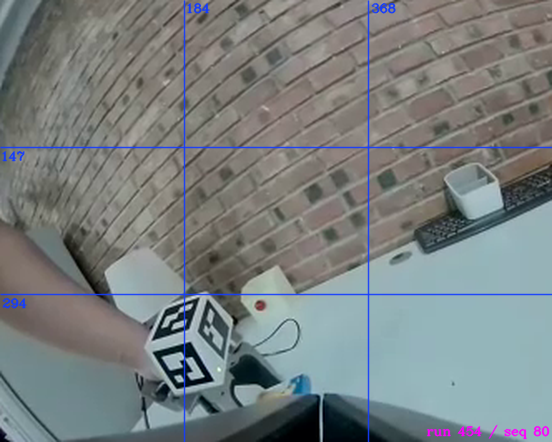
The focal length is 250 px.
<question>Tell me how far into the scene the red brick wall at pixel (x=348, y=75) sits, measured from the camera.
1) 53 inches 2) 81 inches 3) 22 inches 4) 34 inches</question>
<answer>3</answer>
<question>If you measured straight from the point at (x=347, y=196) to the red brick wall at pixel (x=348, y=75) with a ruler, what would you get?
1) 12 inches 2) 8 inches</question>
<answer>1</answer>
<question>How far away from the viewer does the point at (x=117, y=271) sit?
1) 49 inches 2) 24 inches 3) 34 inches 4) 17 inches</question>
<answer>2</answer>
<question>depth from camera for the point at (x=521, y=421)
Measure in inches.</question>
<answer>4 inches.</answer>
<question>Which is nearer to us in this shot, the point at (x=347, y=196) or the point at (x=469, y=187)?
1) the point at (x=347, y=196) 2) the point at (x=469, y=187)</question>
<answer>2</answer>
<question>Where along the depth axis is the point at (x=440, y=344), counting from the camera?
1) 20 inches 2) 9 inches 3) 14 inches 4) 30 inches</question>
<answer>2</answer>
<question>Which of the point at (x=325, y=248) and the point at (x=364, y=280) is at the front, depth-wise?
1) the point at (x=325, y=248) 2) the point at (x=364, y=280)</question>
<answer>2</answer>
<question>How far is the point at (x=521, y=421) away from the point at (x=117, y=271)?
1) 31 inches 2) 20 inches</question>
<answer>1</answer>
